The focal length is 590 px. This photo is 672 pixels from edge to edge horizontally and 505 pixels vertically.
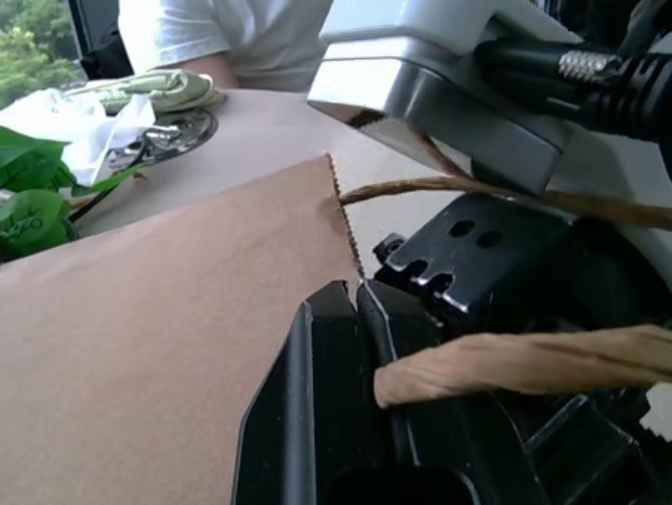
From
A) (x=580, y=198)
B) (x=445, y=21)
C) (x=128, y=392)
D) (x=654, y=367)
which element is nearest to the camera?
(x=654, y=367)

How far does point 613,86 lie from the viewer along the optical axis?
0.08 meters

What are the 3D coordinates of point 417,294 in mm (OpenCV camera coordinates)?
(18, 9, 128)

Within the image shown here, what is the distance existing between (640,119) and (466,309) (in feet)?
0.15

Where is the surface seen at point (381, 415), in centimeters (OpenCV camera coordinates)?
(0.5, 1.8, 6.3)

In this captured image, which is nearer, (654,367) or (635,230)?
(654,367)

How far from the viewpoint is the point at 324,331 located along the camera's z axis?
7.2 centimetres

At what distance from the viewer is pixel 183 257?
7.06 inches

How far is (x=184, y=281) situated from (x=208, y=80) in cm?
63.5

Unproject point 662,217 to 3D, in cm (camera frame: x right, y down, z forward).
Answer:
(5.9, -0.6, 10.8)

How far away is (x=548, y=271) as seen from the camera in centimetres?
11.3

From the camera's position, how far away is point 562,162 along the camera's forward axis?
0.11 meters

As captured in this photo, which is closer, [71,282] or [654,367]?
[654,367]

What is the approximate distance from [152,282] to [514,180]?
11.3 centimetres

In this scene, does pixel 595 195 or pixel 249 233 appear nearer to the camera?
pixel 595 195

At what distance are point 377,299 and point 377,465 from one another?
0.03 meters

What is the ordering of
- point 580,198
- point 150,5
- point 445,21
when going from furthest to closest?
1. point 150,5
2. point 580,198
3. point 445,21

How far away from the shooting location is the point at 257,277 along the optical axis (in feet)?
0.52

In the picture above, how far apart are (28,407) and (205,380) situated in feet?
0.18

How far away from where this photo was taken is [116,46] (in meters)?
0.91

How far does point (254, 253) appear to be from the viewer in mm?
167

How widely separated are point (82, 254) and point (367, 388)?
16.0 centimetres

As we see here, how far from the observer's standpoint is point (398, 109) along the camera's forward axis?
0.309ft
